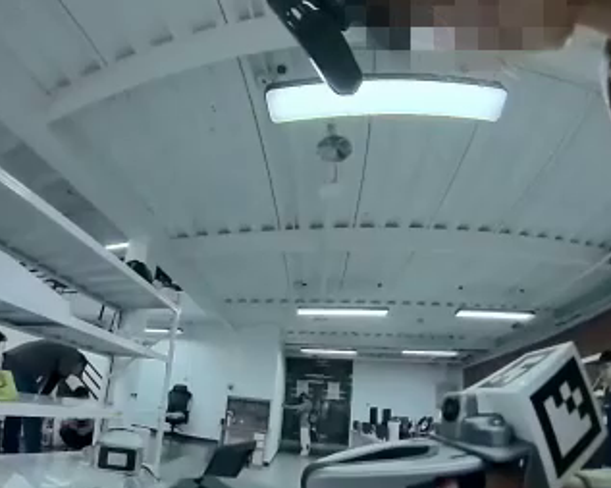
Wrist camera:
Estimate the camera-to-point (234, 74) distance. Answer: 5.6 feet
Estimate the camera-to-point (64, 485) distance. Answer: 2.3 feet
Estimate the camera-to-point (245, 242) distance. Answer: 10.1 feet
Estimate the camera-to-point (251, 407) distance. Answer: 15.3 feet
